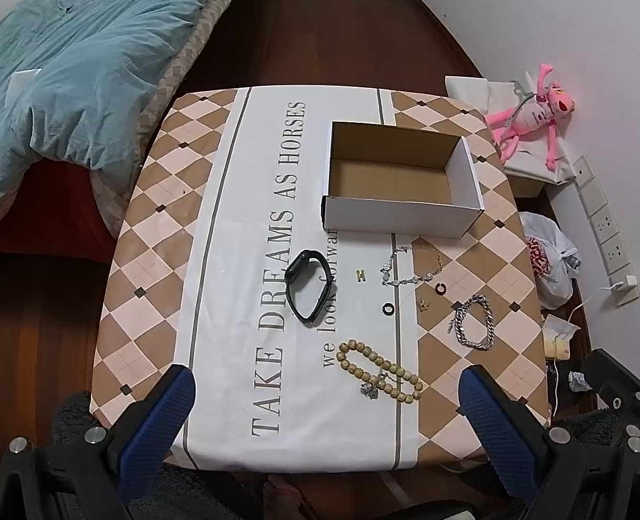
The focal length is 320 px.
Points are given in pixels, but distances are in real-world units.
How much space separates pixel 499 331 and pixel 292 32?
1724 millimetres

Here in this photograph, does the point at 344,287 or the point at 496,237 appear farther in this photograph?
the point at 496,237

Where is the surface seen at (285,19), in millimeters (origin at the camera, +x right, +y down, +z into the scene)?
(-206, -1411, 1480)

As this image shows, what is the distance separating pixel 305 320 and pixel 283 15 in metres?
1.943

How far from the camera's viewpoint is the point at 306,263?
0.344 metres

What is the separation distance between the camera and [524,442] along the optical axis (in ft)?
0.196

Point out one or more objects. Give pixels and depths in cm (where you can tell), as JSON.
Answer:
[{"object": "blue quilt", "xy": [51, 91]}, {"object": "thin silver chain", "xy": [409, 266]}, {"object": "wooden bead bracelet", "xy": [378, 371]}, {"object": "table", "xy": [150, 295], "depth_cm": 34.7}, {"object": "black watch band", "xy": [306, 292]}, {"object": "silver chain bracelet", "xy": [472, 324]}]

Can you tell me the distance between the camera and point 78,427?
10.59 inches

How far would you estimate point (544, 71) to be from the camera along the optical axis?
2.214 ft

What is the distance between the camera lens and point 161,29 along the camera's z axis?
476 mm

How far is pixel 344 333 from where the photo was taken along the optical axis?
335 mm

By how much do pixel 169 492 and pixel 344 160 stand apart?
1.548 ft

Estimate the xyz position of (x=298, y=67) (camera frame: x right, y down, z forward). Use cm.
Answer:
(-9.6, -85.4, 123.5)

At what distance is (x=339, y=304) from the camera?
1.141 feet

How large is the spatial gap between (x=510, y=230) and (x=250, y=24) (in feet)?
5.982

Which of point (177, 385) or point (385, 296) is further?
point (385, 296)

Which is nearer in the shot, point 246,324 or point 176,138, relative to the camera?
point 246,324

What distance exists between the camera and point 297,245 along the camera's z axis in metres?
0.376
